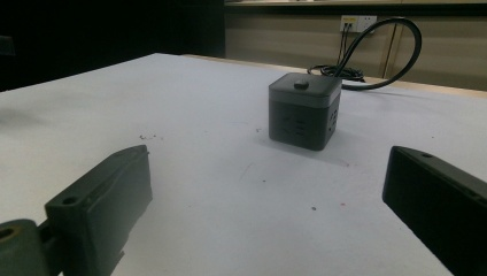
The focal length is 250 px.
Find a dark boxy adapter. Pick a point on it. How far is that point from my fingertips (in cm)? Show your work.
Where the fingertips would meet: at (262, 152), depth: about 11.2 cm
Dark boxy adapter: at (303, 94), depth: about 21.9 cm
Ahead = object depth - fingertip depth = 21.9 - 11.2 = 10.7 cm
Right of the fingertips: about 4.4 cm
Down from the fingertips: about -4.4 cm
Straight-line distance = sqrt(ahead^2 + right^2 + down^2) = sqrt(10.7^2 + 4.4^2 + (-4.4)^2) = 12.4 cm
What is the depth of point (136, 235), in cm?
16.4
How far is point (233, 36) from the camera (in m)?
1.74
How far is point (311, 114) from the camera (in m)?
0.22
